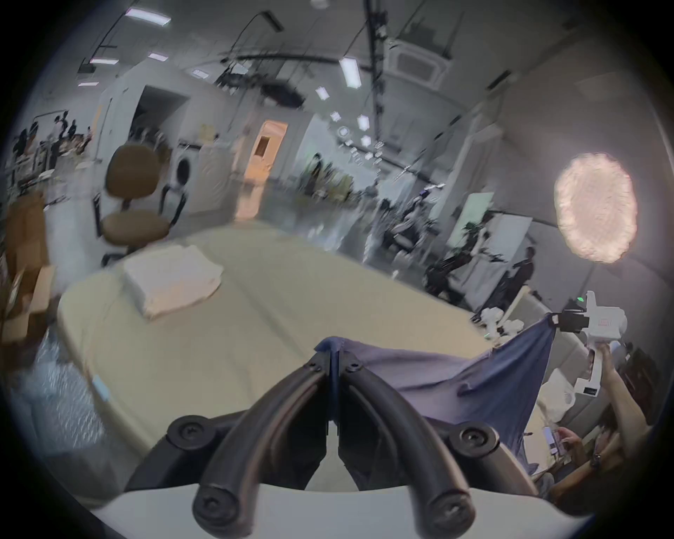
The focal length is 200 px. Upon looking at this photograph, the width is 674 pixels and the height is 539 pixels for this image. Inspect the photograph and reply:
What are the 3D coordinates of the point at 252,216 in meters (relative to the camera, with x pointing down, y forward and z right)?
(-0.809, 2.744, -1.279)

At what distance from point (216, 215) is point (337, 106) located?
637.2 centimetres

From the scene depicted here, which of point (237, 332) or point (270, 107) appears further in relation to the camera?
point (270, 107)

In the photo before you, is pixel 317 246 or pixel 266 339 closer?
pixel 266 339

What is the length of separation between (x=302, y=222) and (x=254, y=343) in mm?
3316

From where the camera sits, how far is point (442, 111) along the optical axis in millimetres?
4662

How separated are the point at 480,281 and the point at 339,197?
5664mm

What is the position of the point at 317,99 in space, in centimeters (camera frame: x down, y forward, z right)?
(-619.2, 542.5, -73.4)

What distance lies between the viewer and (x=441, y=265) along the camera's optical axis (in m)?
2.79

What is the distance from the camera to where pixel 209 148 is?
159.9 cm

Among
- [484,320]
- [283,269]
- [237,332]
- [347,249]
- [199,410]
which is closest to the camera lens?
[199,410]

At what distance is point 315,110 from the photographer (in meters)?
5.62

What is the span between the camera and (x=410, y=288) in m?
1.17

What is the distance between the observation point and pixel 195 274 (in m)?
0.48

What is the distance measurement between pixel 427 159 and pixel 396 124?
71.65 inches

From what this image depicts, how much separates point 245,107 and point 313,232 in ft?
19.93

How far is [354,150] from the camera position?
6.48 m

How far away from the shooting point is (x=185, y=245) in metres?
0.61

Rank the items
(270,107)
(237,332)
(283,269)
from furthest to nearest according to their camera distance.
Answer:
(270,107) > (283,269) > (237,332)

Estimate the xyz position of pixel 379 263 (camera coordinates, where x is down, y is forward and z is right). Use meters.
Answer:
(-0.115, 3.125, 0.666)

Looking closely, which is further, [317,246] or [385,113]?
[385,113]

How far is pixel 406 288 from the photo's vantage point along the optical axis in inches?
44.71

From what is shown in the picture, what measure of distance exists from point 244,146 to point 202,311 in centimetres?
758.7
